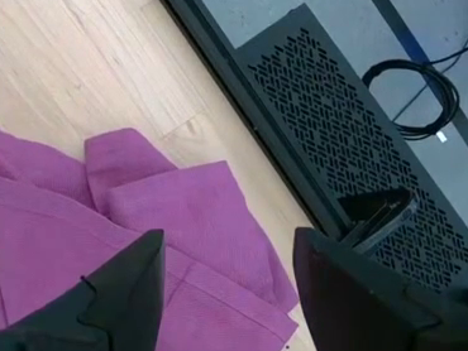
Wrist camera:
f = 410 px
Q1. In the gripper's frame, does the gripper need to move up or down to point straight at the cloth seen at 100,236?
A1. down

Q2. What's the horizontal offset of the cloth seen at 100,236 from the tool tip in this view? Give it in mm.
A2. 64mm left

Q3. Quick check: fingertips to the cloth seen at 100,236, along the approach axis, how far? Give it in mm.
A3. 123mm

